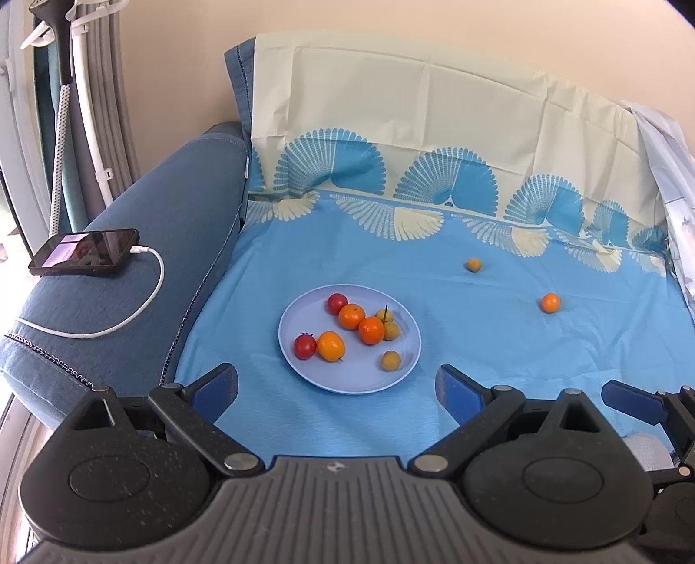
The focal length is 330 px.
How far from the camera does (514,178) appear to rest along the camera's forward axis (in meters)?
0.694

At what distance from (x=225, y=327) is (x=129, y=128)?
0.841 meters

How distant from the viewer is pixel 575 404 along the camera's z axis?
0.077 m

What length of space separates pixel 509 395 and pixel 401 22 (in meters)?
0.850

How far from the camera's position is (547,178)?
2.224 ft

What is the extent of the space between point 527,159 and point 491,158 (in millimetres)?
108

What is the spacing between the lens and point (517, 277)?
0.585 m

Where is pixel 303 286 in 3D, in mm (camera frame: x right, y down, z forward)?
(-59, -8, 524)

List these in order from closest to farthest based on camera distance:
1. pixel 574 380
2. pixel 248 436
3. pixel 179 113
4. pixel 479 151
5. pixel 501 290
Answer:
pixel 248 436 < pixel 574 380 < pixel 501 290 < pixel 479 151 < pixel 179 113

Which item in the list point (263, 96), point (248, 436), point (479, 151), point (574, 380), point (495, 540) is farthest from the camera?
point (479, 151)

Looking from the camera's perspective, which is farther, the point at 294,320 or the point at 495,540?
the point at 294,320

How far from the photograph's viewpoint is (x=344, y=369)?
40.9 centimetres

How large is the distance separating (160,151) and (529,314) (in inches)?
42.88

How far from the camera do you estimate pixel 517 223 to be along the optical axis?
0.723 meters

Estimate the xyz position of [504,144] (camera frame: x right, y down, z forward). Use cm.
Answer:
(39.8, -35.6, 65.3)

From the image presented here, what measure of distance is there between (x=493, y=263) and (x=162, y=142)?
992 millimetres

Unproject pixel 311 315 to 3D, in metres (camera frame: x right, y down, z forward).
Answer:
(-0.041, 0.036, 0.471)

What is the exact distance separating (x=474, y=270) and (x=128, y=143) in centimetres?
105.1

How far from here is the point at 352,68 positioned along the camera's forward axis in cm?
57.6

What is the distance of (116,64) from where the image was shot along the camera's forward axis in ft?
1.984

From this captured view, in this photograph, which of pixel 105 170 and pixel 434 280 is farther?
pixel 105 170

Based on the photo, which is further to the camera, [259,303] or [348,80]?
[348,80]

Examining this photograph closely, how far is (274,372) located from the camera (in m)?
0.392
